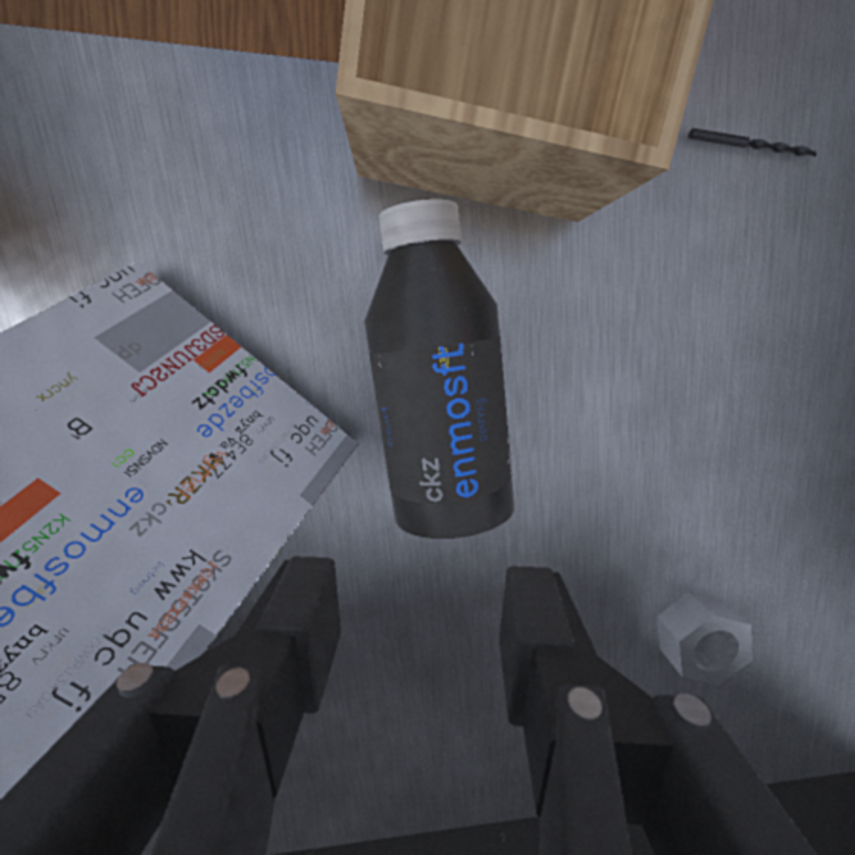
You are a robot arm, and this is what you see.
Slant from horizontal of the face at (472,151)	90 degrees
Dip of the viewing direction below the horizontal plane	76 degrees
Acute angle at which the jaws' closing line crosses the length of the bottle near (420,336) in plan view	82 degrees
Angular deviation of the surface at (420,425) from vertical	67 degrees
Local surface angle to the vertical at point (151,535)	43 degrees
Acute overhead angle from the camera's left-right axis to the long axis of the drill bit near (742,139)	6 degrees
